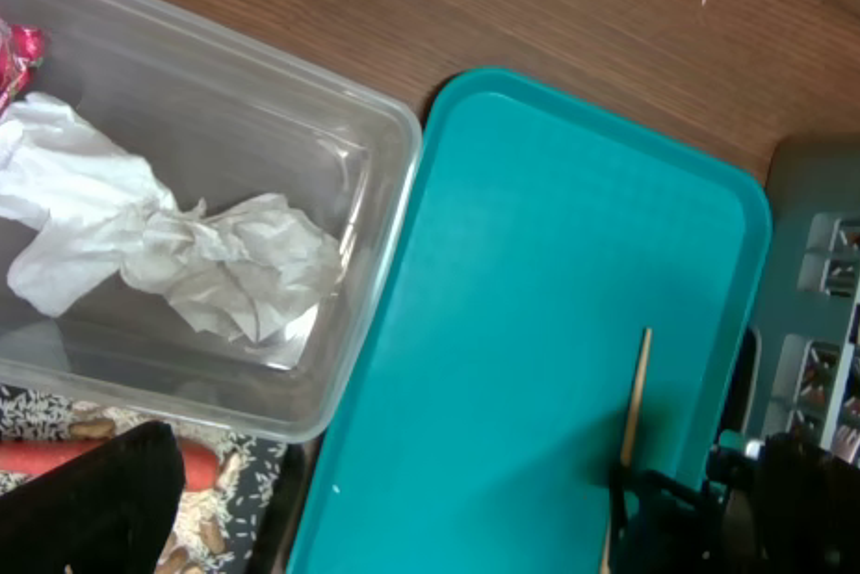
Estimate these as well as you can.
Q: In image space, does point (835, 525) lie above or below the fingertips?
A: In the picture, point (835, 525) is below the fingertips.
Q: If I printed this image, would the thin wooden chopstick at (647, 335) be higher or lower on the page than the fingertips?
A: The thin wooden chopstick at (647, 335) is higher in the image.
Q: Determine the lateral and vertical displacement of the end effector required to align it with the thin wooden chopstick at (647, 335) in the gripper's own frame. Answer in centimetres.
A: It's 14cm right and 21cm down in the gripper's frame.
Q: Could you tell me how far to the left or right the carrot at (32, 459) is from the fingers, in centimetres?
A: Something like 26cm left.
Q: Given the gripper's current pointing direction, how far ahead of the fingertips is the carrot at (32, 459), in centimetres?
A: 18cm ahead.
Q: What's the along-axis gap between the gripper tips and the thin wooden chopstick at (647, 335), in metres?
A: Something like 0.33m.
